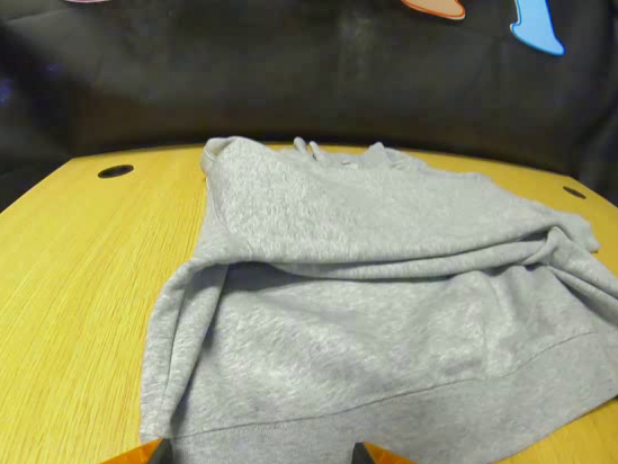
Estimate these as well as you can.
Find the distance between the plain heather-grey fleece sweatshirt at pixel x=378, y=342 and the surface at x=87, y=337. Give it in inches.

approximately 6.8 inches

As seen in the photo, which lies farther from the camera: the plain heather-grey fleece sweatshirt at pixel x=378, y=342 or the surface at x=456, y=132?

the surface at x=456, y=132

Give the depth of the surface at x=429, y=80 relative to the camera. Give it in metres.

approximately 0.565 metres

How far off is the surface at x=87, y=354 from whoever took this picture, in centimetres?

approximately 16.6 centimetres

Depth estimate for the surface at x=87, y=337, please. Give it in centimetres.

approximately 17.8 centimetres

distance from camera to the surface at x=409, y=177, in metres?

approximately 0.415 metres

